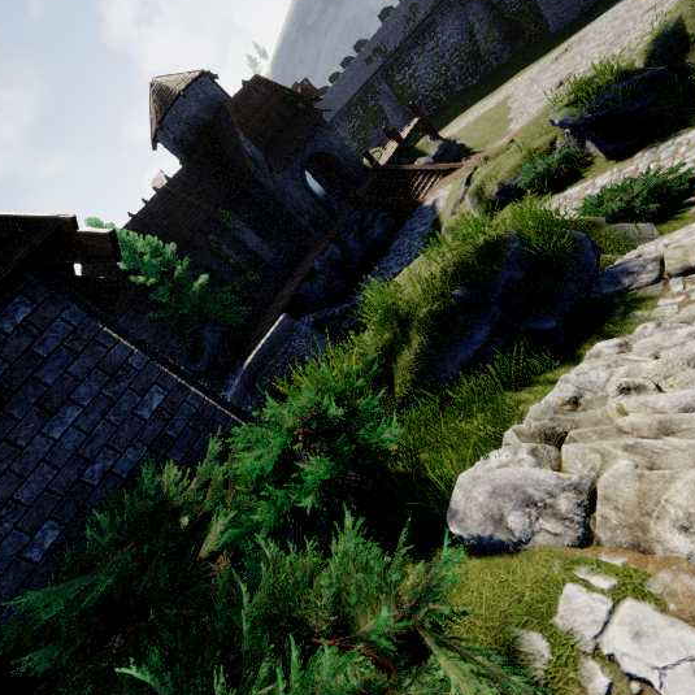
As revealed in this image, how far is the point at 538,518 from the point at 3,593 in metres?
4.59

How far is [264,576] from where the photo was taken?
212 centimetres

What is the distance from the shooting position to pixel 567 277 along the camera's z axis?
19.5ft

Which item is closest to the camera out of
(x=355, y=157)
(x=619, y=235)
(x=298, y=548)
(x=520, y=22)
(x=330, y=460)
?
(x=298, y=548)

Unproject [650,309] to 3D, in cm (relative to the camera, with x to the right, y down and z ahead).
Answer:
(355, -44, 502)

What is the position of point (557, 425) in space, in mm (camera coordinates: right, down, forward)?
(1574, 590, 3167)

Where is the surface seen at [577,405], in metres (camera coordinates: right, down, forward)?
(1.94, 0.50, 3.58)

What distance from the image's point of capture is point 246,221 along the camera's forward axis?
1079 inches

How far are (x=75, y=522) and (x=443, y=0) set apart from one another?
162 ft

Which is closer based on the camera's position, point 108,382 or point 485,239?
point 108,382

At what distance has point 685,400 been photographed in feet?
9.25

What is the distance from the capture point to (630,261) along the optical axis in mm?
6017

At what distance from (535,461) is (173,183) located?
28892 mm

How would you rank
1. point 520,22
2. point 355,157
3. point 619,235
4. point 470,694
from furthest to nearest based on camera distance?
point 520,22 > point 355,157 > point 619,235 > point 470,694

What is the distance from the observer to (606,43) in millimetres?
24120

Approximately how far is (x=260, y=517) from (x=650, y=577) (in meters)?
2.36

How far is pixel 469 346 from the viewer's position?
18.6 feet

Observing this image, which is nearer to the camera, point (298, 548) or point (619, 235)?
point (298, 548)

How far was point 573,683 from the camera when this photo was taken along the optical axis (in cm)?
166

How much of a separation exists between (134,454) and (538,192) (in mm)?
14128

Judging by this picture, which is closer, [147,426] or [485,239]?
[147,426]

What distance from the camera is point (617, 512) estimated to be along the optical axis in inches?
82.6

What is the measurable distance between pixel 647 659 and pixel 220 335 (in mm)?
21998
